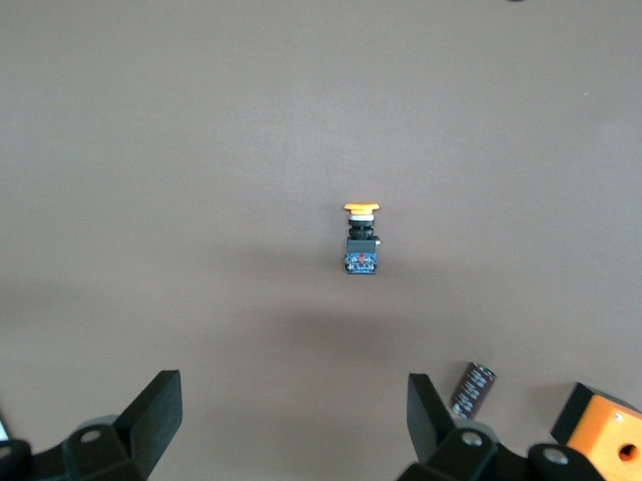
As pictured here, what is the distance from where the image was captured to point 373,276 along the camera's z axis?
0.462 meters

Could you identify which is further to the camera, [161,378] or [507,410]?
[507,410]

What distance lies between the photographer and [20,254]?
0.477 metres

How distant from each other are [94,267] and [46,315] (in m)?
0.092

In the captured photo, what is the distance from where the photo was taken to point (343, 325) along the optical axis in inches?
18.53

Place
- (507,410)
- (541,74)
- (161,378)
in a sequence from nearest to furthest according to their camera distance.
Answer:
(161,378)
(541,74)
(507,410)

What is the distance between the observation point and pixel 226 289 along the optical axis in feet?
1.546

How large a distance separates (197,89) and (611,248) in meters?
0.514

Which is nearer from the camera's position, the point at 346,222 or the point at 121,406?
the point at 346,222

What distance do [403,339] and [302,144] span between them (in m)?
0.261

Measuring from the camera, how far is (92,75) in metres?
0.447

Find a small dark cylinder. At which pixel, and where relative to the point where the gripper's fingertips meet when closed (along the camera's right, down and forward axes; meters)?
(472, 390), offset (0.185, 0.113, 0.286)

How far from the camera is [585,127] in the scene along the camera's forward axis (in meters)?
0.433

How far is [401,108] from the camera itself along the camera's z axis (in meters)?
0.438

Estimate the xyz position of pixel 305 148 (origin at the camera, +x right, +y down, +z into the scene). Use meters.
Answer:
(-0.021, -0.108, 0.448)

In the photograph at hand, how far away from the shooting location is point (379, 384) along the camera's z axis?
1.567ft

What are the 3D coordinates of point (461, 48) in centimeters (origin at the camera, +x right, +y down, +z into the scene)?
(15.4, -21.5, 42.8)

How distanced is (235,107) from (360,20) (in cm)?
17.1
